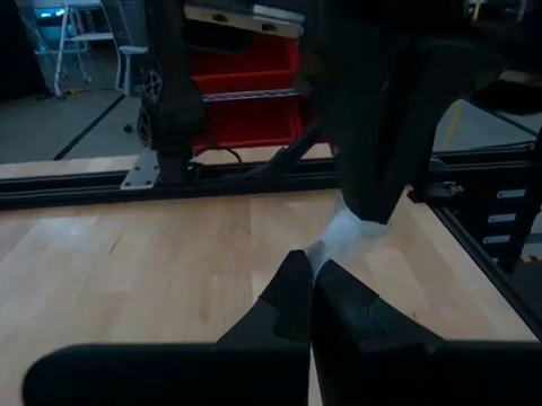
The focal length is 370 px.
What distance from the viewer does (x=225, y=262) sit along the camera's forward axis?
42.1 centimetres

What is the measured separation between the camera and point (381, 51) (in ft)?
0.441

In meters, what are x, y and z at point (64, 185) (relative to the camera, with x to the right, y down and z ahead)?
(-0.325, -0.028, 0.576)

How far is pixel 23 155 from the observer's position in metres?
2.687

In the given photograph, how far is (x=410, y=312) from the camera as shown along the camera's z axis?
1.132 ft

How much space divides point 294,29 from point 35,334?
0.359 meters

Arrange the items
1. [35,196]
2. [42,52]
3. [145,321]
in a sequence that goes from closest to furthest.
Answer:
[145,321], [35,196], [42,52]

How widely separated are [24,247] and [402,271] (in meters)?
0.464

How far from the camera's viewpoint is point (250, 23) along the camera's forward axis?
154mm

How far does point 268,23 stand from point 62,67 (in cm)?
492.7

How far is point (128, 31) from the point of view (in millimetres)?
2698

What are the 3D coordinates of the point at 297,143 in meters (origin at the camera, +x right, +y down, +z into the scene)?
(0.039, -0.087, 0.536)

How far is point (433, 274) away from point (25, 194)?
1.886ft

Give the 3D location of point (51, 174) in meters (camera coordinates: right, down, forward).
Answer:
(-0.370, -0.048, 0.614)

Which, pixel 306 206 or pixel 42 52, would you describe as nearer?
pixel 306 206

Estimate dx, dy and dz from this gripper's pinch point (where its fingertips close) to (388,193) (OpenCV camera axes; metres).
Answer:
(0.036, -0.024, 0.037)

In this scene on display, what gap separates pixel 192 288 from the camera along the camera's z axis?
1.270ft

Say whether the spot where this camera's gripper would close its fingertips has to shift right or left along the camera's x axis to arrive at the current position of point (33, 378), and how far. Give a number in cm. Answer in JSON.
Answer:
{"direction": "left", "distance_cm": 3.4}

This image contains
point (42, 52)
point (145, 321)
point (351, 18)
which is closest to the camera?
point (351, 18)

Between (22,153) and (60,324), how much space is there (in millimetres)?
2917

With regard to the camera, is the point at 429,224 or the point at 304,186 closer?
the point at 429,224

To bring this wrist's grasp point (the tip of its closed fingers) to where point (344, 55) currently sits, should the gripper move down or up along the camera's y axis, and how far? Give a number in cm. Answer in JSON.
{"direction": "up", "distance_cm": 7.4}

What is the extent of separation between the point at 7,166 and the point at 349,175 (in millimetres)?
721

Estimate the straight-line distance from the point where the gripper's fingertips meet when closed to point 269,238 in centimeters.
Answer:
34.8

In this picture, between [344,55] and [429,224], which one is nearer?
[344,55]

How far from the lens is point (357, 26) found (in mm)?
132

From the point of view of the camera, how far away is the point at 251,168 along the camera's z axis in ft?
1.901
